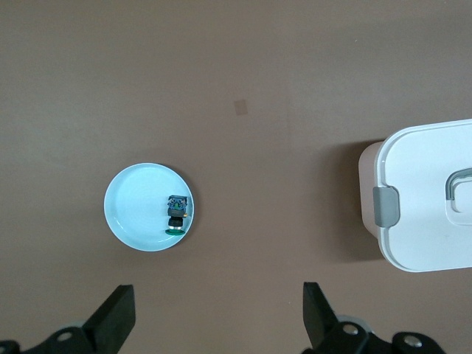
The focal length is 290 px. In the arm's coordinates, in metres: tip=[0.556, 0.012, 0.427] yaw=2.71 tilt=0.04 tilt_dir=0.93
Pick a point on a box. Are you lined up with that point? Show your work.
Box: pixel (424, 200)
Going straight down, the gripper lands at: (235, 184)
Error right in the picture ≈ 0.299 m
Error up in the picture ≈ -0.011 m
Picture right, in the arm's axes = (cos(yaw), sin(yaw)) = (cos(2.71), sin(2.71)) = (-0.908, 0.418)
Picture up, in the arm's axes = (-sin(yaw), cos(yaw)) = (-0.418, -0.908)
Move = error right · picture right + error up · picture up = 0.299 · (-0.908, 0.418) + (-0.011) · (-0.418, -0.908) = (-0.267, 0.135) m
Target = tip + move = (0.556, 0.012) + (-0.267, 0.135) = (0.289, 0.147) m
Distance to move = √((-0.267)² + 0.135²) = 0.299 m
Lined up (within 0.02 m)? 0.299 ≥ 0.02, so no
